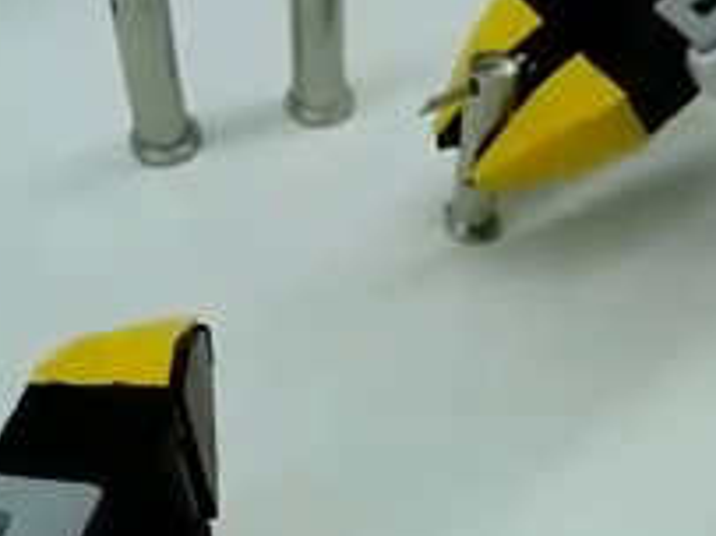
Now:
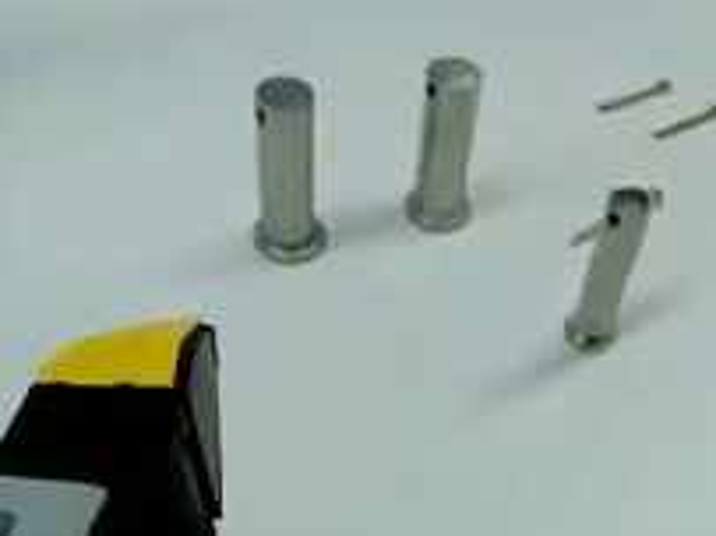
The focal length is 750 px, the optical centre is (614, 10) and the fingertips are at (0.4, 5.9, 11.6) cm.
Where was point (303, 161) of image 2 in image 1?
[165, 56]
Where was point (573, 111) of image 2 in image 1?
out of view
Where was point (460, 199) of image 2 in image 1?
[340, 91]
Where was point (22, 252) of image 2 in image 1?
out of view
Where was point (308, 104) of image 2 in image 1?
out of view
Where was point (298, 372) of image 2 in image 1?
[178, 278]
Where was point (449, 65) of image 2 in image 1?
out of view
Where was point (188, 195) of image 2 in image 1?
[74, 108]
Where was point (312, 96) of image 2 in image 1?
out of view
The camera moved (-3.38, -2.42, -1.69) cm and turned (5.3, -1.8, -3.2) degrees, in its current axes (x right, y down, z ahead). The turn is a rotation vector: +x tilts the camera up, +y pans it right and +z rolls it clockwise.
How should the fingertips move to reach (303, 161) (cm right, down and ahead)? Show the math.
Same point in image 1: (165, 56)
Lens distortion: too large to triangulate
Depth ~ 22.4 cm
Right of the camera ~ -10.1 cm
Down from the camera ~ 4.9 cm
Offset = (right, down, depth) - fingertips = (-10.1, 4.9, 22.4) - (0.4, 5.9, 11.6) = (-10.5, -1.0, 10.8) cm
Between the fingers? no
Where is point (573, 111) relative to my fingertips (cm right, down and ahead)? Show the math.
Same point in image 1: out of view, so can't triangulate
Depth ~ 36.5 cm
Right of the camera = (x - centre x) * depth / focal length = (573 - 614) * 36.5 / 750 = -2.0 cm
Down from the camera = (y - centre y) * depth / focal length = (111 - 10) * 36.5 / 750 = 4.9 cm
Offset = (right, down, depth) - fingertips = (-2.0, 4.9, 36.5) - (0.4, 5.9, 11.6) = (-2.4, -1.0, 24.9) cm
Between the fingers? no
